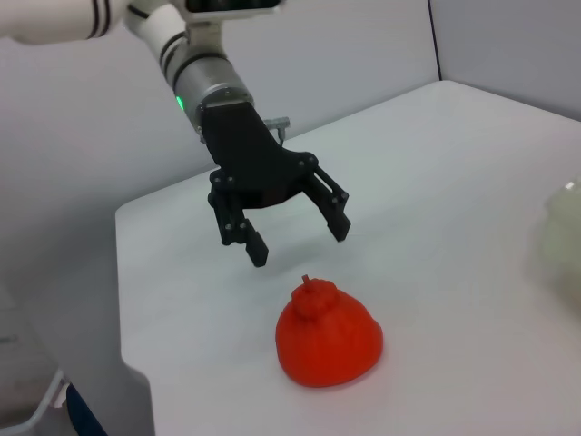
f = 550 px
As far as I can tell, the surface at (458, 83) is nine hundred twenty-six millimetres from the camera.
As the crow flies, the surface at (75, 195) to the surface at (458, 83) is six hundred forty-two millimetres.
The range offset of the surface at (108, 377) beyond the surface at (503, 245) is four hundred seventy-seven millimetres.
